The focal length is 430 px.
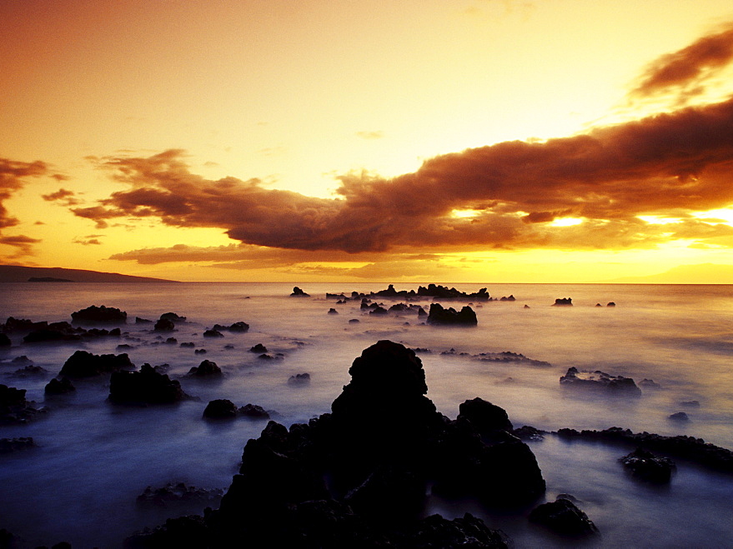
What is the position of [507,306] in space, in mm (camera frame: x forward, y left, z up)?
(69601, -22844, -5393)

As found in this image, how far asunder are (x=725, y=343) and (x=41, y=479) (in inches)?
1511

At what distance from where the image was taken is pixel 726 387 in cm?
1705

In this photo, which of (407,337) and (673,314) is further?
(673,314)

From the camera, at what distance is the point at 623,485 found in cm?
785

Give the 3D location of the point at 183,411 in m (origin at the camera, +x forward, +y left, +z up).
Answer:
(12.65, 5.36, -4.02)

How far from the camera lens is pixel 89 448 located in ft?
32.3

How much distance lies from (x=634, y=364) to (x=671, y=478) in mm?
16077

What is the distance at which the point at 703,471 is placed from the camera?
8372mm

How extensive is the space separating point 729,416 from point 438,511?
38.1ft

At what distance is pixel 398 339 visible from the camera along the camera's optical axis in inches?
1231

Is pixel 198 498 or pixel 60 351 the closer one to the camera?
pixel 198 498

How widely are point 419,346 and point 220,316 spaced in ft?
109

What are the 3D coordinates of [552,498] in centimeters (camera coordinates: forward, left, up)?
(734, -319, -385)

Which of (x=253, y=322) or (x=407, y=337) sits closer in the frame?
(x=407, y=337)

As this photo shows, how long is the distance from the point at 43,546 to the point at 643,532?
820cm

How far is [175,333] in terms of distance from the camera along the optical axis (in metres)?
32.8

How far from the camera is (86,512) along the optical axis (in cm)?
696

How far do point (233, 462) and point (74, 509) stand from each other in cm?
275

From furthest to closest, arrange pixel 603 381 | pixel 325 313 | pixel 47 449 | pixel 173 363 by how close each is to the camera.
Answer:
1. pixel 325 313
2. pixel 173 363
3. pixel 603 381
4. pixel 47 449

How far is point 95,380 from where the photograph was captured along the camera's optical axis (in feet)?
52.2

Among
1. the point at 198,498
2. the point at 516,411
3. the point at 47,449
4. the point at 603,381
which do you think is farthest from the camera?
the point at 603,381

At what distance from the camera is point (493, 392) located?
1532 centimetres
